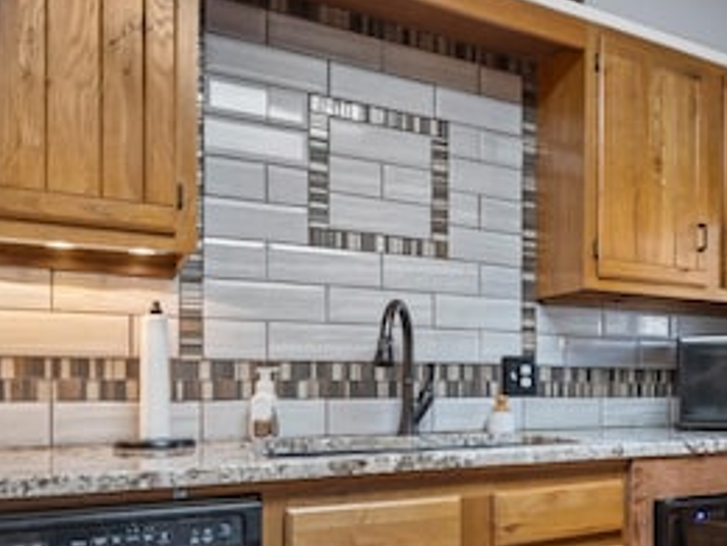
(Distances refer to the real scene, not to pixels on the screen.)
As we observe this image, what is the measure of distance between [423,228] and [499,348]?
1.47ft

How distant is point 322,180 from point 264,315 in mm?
420

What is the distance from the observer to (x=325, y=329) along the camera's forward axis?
234 cm

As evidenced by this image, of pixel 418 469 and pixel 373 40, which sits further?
pixel 373 40

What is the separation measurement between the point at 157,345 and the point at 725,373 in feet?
5.43

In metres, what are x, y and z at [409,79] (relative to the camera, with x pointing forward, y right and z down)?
(2.54, 0.16, -0.57)

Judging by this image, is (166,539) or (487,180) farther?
(487,180)

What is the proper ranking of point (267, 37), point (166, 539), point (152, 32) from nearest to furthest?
1. point (166, 539)
2. point (152, 32)
3. point (267, 37)

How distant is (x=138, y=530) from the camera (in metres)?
1.52

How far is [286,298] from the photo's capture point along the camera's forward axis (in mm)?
2316

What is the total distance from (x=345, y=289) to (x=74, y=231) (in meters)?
0.72

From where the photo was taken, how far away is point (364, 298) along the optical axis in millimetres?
2401

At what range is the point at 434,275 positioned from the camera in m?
2.48

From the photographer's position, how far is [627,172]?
2.44 m

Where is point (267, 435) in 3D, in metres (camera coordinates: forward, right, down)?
(2.18, -0.24, 0.43)

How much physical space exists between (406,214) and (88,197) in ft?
2.91

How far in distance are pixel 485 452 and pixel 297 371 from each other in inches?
26.9

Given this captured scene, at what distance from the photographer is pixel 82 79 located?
196 cm

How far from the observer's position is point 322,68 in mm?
2445

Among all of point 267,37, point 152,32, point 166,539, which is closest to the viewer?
point 166,539

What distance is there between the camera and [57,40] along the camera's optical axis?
6.41 ft

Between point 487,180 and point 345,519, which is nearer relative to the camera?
point 345,519

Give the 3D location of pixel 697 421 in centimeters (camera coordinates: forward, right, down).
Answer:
(237, 108, 47)
